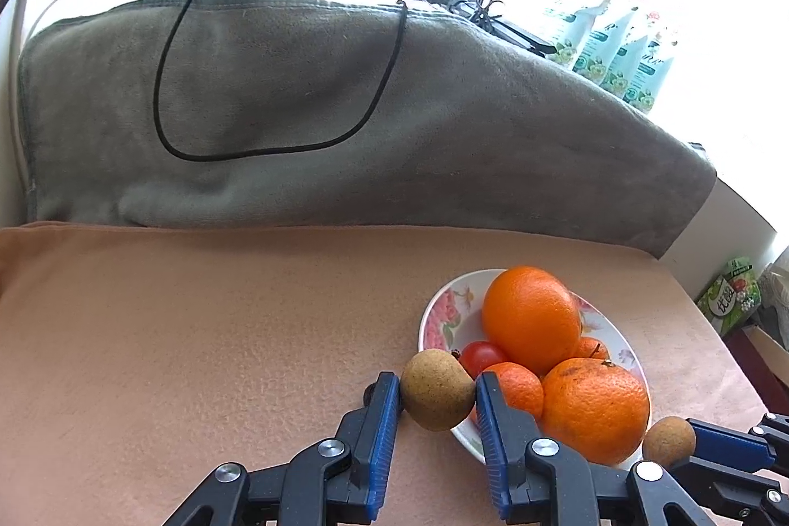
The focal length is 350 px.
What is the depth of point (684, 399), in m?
0.266
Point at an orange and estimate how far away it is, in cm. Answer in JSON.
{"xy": [530, 316], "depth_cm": 20.7}
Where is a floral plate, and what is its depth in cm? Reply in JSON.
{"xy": [452, 318], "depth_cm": 23.3}
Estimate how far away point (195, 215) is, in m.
0.217
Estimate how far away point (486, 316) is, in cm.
23.0
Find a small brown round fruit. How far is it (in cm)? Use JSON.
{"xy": [437, 387], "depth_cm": 11.2}
